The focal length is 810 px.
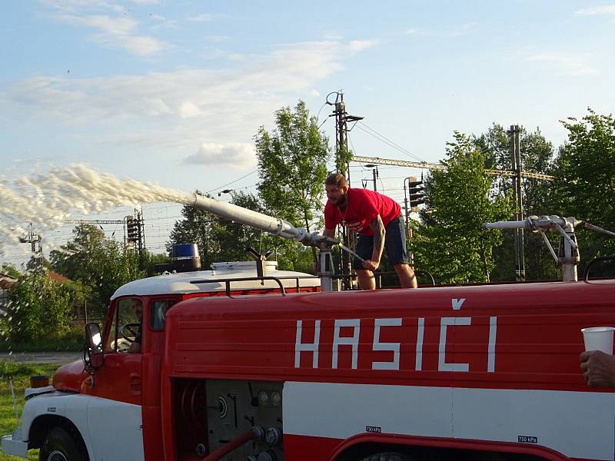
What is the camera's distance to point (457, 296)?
211 inches

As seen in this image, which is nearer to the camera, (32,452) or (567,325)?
(567,325)

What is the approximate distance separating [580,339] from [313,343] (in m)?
1.94

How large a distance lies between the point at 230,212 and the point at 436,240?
23228mm

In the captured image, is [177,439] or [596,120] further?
[596,120]

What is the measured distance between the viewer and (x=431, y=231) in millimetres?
30719

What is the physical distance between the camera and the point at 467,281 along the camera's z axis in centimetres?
2911

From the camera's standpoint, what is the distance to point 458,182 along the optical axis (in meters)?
30.9

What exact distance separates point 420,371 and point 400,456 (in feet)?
1.94

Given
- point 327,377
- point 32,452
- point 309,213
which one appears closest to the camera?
point 327,377

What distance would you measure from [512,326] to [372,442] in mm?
1283

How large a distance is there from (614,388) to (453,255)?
25574 mm

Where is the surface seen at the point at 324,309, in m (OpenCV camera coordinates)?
(0.13, 0.58, 5.92)

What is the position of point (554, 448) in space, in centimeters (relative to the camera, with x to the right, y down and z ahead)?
(143, 126, 466)

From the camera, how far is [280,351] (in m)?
6.07

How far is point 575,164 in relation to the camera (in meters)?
26.4

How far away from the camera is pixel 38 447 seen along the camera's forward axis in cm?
848

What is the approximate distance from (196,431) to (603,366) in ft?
13.8

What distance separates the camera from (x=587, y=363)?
3822mm

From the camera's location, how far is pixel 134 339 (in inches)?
303

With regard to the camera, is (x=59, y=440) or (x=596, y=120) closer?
(x=59, y=440)

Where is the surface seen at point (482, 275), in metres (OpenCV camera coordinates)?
(6.46, 1.66, 29.81)

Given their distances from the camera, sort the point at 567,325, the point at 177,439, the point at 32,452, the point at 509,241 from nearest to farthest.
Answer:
the point at 567,325, the point at 177,439, the point at 32,452, the point at 509,241
